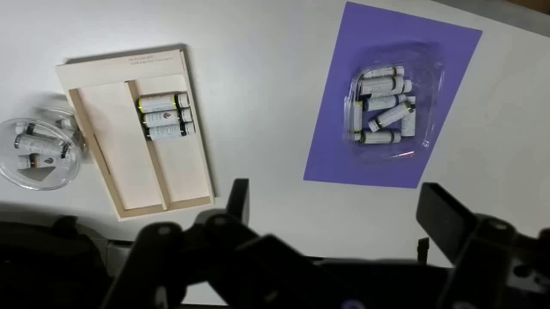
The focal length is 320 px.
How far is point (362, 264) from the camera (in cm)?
9.7
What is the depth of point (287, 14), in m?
0.494
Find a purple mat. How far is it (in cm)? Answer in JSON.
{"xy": [326, 146], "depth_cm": 60.3}
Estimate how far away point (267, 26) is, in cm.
49.8
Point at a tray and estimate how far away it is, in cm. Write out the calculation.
Pixel: (116, 137)
Endpoints: (86, 142), (198, 120)
Size in pixels = sqrt((198 - 86)^2 + (142 - 120)^2) = 114 px
Physical size ≈ 18.7 cm
Depth = focal length * physical size / size in pixels = 320 * 18.7 / 114 = 52.5 cm
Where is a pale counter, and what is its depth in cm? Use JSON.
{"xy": [266, 107], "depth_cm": 55.6}
